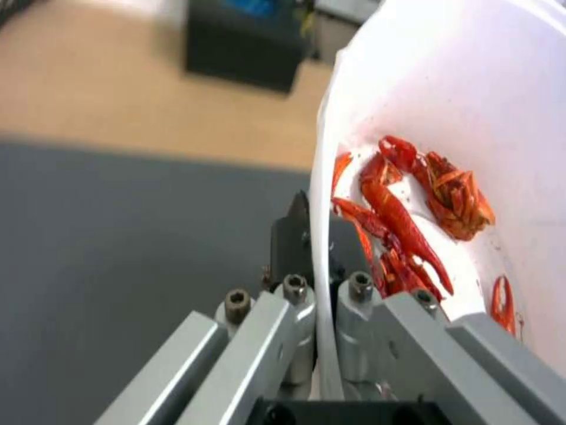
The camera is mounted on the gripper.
Input: The surface at (19, 276) is it farther from camera than the surface at (19, 57)?
a. Yes b. No
Output: b.
Input: Taking 70 cm as the threshold, is the surface at (127, 224) beyond it from the camera?
a. No b. Yes
Output: a.
Input: what's the real distance the surface at (19, 276) to the surface at (150, 137)
a. 20 cm b. 9 cm c. 4 cm
Output: a.
